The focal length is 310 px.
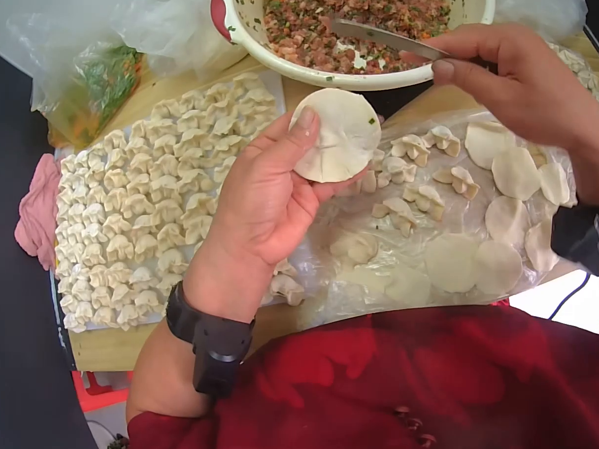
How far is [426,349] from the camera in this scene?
0.196 m

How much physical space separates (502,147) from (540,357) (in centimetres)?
26.3

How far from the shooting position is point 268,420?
0.178 meters

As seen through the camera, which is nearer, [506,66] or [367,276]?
[506,66]

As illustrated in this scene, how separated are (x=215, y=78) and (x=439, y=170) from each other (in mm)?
354

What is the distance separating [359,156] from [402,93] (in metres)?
0.182

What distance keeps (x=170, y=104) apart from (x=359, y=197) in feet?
0.978

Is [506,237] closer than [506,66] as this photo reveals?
No

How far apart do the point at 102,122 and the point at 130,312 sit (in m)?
0.340

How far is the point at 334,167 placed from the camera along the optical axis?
0.231m

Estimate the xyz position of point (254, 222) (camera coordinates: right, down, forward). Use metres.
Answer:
(-0.030, -0.002, 0.203)

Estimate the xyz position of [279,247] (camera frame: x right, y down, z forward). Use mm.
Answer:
(-15, 16, 222)

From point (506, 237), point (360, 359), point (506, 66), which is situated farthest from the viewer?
point (506, 237)

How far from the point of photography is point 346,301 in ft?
0.942

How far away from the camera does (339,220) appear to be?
13.54 inches

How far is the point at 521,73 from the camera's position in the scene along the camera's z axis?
121 millimetres

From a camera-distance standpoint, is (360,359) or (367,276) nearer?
(360,359)

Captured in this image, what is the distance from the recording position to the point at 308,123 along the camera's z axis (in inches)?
8.32

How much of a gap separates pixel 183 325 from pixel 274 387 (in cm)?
8.3

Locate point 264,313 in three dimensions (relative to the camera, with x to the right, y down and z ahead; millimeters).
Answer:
(-43, 105, 350)

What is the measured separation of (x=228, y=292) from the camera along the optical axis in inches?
8.45

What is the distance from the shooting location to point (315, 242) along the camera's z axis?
1.128ft

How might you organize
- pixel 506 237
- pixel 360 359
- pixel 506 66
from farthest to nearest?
pixel 506 237 > pixel 360 359 > pixel 506 66
